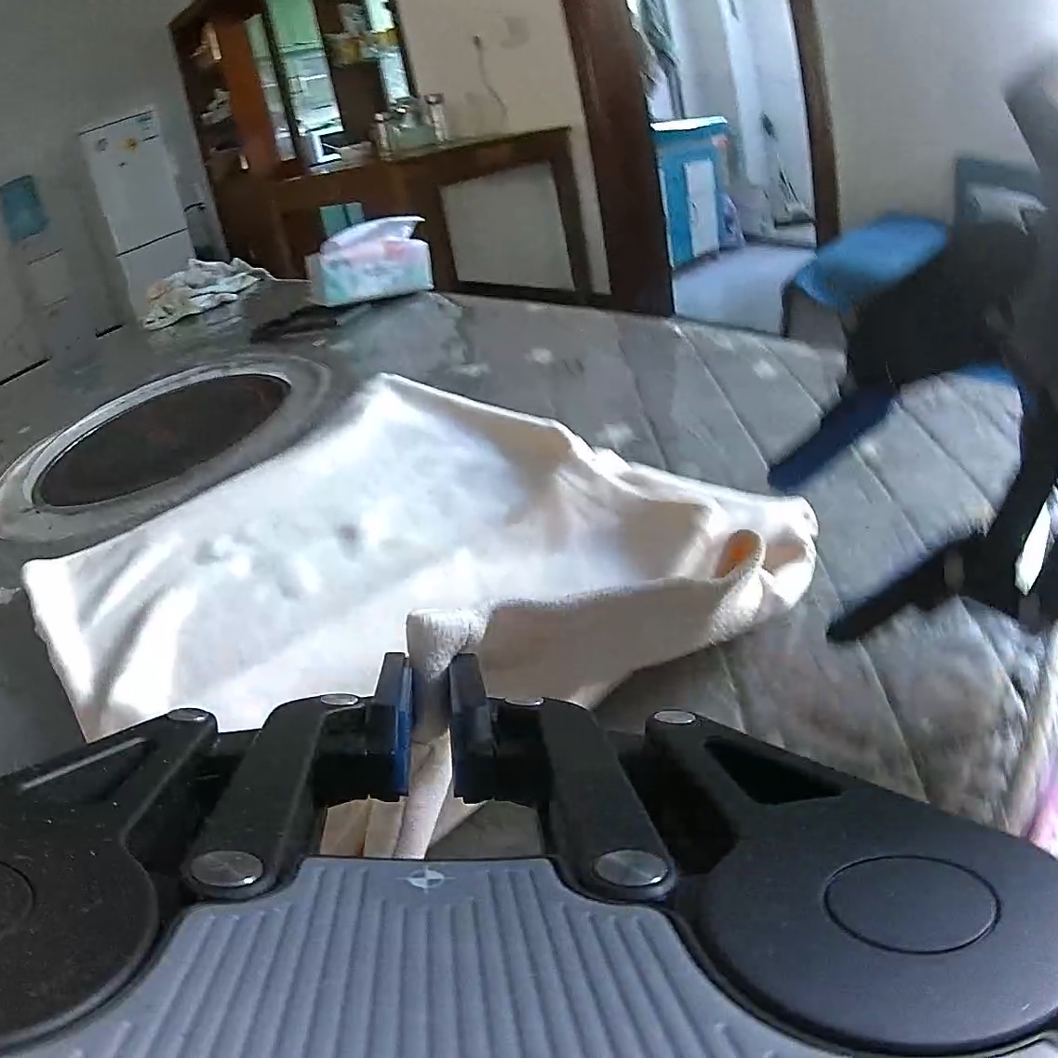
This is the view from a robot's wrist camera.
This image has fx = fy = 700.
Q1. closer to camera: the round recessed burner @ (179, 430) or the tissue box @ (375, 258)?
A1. the round recessed burner

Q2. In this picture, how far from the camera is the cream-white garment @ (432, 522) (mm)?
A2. ~326 mm

